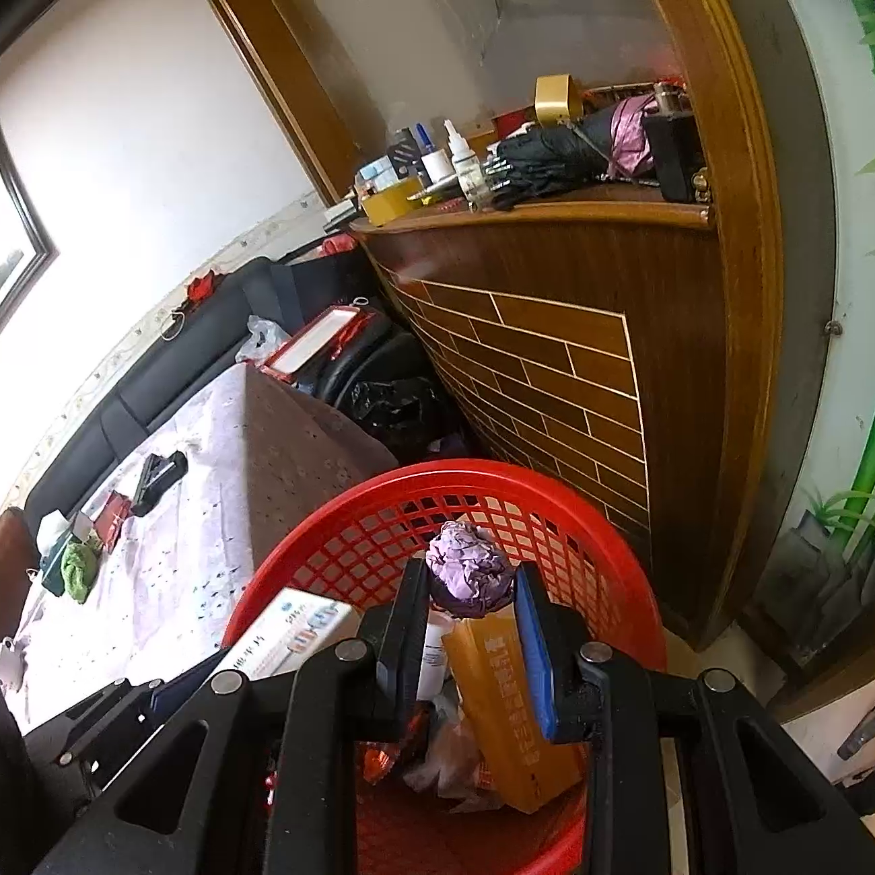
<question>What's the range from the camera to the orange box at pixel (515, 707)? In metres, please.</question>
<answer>The orange box at pixel (515, 707) appears at a camera distance of 0.162 m.</answer>
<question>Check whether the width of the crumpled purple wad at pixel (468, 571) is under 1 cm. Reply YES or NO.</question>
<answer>NO</answer>
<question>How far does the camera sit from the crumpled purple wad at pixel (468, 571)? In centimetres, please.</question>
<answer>The estimated depth of the crumpled purple wad at pixel (468, 571) from the camera is 11.0 cm.</answer>
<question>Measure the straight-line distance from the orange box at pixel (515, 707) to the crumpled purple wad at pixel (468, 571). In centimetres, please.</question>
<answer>The straight-line distance between the orange box at pixel (515, 707) and the crumpled purple wad at pixel (468, 571) is 9.8 cm.</answer>
